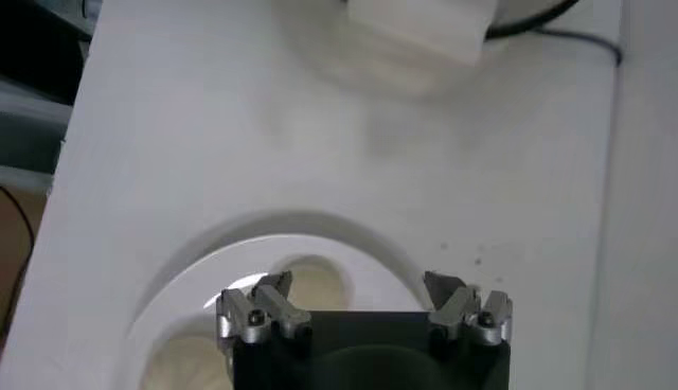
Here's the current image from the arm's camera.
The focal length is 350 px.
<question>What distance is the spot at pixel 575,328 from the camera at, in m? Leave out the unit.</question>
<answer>0.397</answer>
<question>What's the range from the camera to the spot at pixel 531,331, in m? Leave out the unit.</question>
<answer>0.392</answer>
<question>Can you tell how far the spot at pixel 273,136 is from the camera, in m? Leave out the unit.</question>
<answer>0.372</answer>
